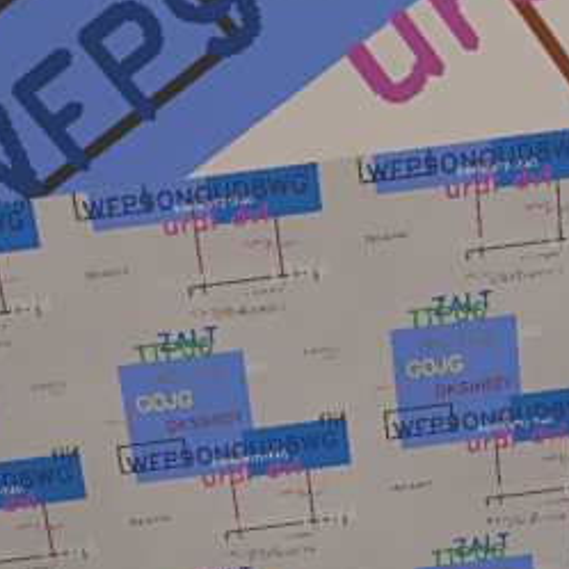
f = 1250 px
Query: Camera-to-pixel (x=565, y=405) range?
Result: around 27.4 cm
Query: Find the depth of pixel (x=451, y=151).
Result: around 25.3 cm
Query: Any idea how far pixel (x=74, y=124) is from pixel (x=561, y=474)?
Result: around 13.0 cm
